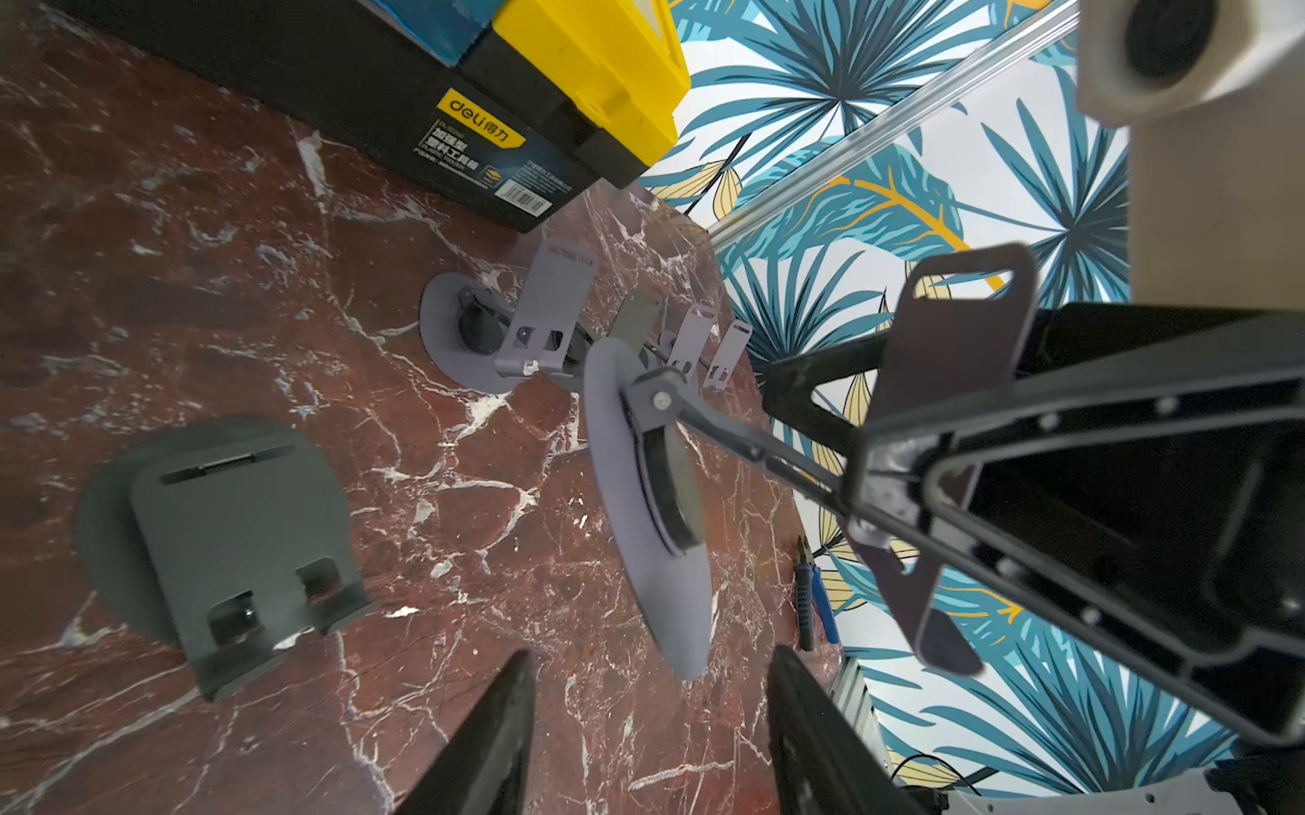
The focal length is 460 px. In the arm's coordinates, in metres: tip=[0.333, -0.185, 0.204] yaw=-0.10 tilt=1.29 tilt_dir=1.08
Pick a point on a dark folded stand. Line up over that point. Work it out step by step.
Dark folded stand: at (232, 521)
Spot straight below the gripper: (284, 710)
Error right in the picture ~ -0.049 m
Error up in the picture ~ 0.054 m
Picture right, in the arm's axes = (cos(yaw), sin(yaw)) = (cos(-0.10), sin(-0.10)) = (0.995, -0.100)
Picture up, in the arm's axes = (-sin(yaw), cos(yaw)) = (0.100, 0.995)
Move = error right * picture right + error up * picture up = -0.049 * (0.995, -0.100) + 0.054 * (0.100, 0.995) = (-0.043, 0.059) m
New position = tip + move = (0.333, -0.185) + (-0.043, 0.059) = (0.290, -0.126) m
Distance to move = sqrt((-0.043)**2 + 0.059**2) = 0.073 m
Lined up to begin with (within 0.02 m)? 0.073 >= 0.02, so no
